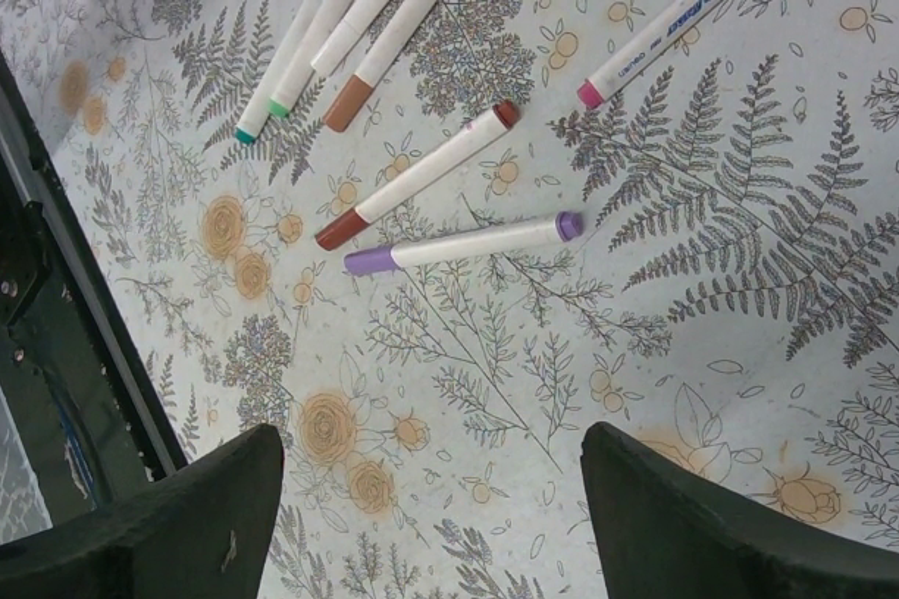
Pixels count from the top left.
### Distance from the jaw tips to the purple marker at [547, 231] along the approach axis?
About 0.138 metres

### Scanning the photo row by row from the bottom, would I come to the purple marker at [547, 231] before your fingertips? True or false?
False

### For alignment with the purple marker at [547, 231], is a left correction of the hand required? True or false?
False

